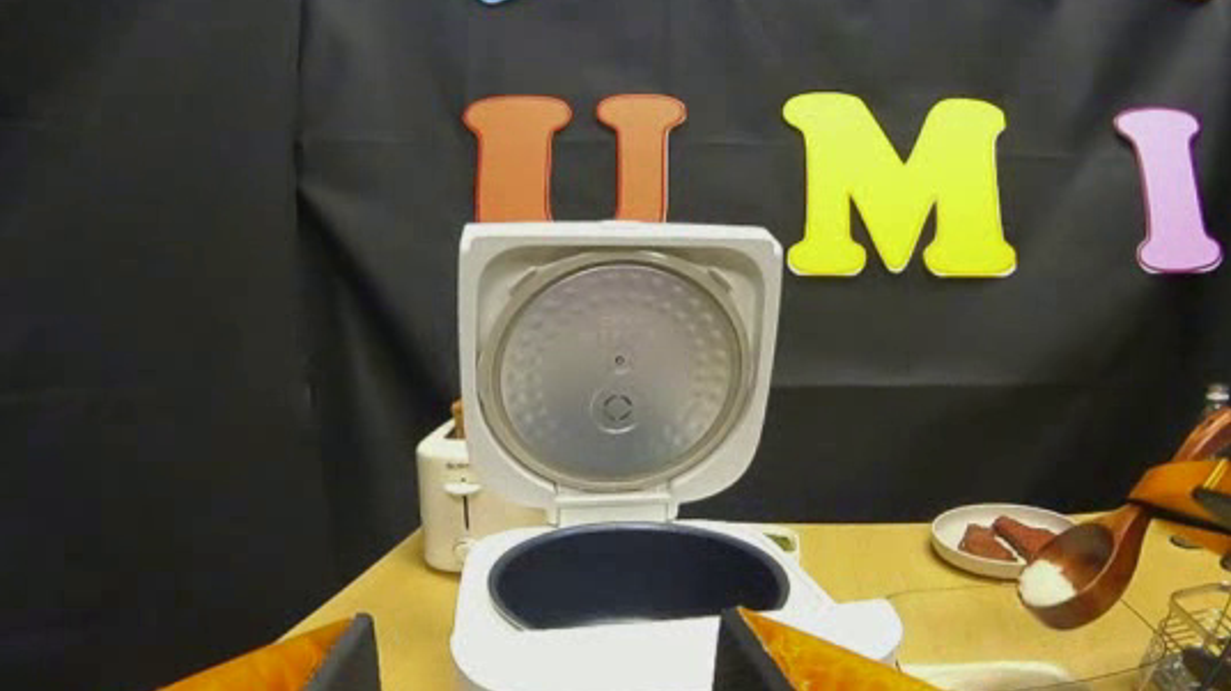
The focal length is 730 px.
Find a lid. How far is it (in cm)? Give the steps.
Pixel: (614, 311)
Opposite edges: (462, 371), (770, 371)
Size in pixels = 770 - 462 = 308 px
Real size ≈ 21.6 cm
Depth = focal length × real size / size in pixels = 730 × 21.6 / 308 = 51.2 cm
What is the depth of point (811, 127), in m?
0.97
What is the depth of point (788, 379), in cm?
97.3
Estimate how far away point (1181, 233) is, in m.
0.82
